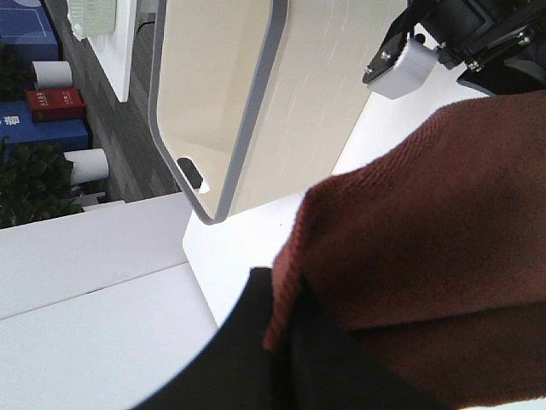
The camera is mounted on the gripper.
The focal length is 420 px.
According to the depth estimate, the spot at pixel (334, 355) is 74 millimeters from the camera.
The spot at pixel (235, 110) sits 783 millimeters from the camera.
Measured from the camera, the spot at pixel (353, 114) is 598 millimeters away.
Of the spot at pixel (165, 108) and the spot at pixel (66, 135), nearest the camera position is the spot at pixel (165, 108).
